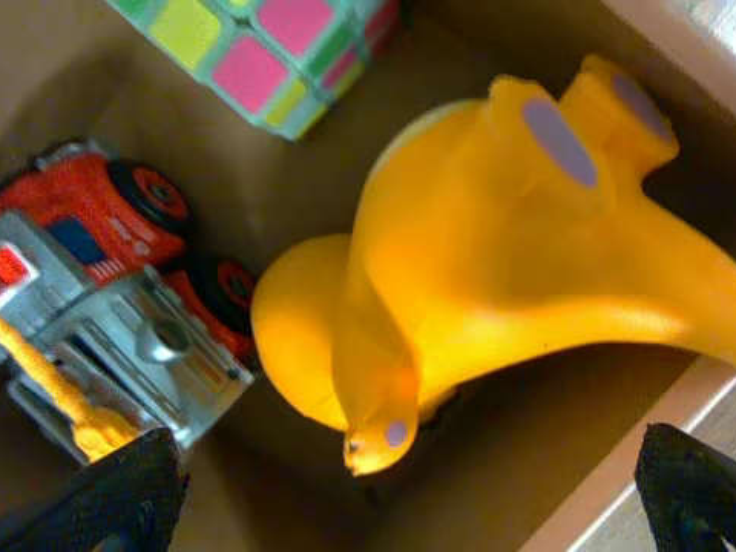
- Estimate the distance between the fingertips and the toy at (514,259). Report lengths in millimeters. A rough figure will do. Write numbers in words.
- forty-two millimetres
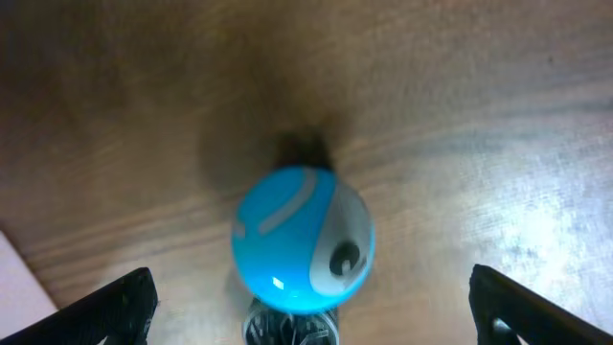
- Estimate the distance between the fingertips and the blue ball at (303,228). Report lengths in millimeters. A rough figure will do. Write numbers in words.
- twenty millimetres
